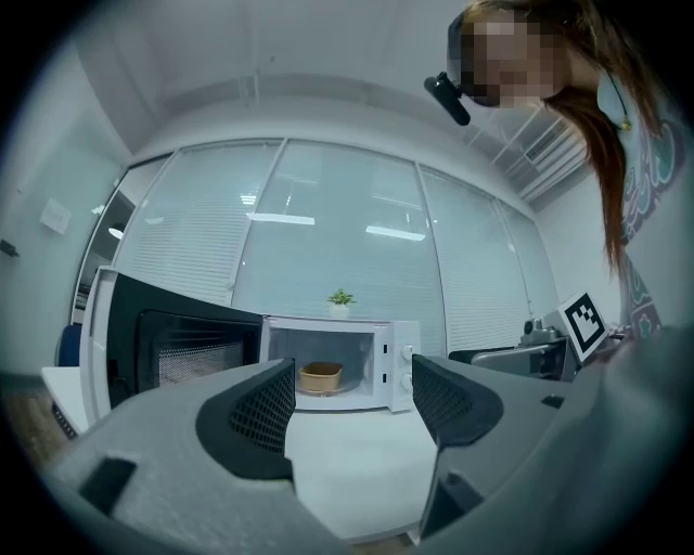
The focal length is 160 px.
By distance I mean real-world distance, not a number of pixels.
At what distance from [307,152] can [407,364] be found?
54.43 inches

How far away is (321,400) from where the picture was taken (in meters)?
0.353

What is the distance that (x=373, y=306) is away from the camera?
2.478 feet

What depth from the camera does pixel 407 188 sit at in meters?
1.058

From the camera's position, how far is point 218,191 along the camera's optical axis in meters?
0.778

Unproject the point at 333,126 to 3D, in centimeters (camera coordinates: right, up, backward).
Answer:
(-17.1, 136.4, -115.1)

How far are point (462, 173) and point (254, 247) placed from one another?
76.73 inches

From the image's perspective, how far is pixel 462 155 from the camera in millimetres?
1497

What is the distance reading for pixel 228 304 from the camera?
2.022ft

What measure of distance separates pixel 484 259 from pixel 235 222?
1.629m

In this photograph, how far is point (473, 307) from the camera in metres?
0.870

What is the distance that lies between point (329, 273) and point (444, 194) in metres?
1.138

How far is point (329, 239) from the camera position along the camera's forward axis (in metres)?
0.815

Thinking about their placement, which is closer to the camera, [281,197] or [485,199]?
[281,197]

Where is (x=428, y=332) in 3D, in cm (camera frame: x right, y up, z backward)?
(39.0, -27.9, -76.8)

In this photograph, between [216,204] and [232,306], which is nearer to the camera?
[232,306]

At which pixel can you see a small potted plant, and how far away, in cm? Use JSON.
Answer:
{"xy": [341, 299], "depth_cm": 47.3}
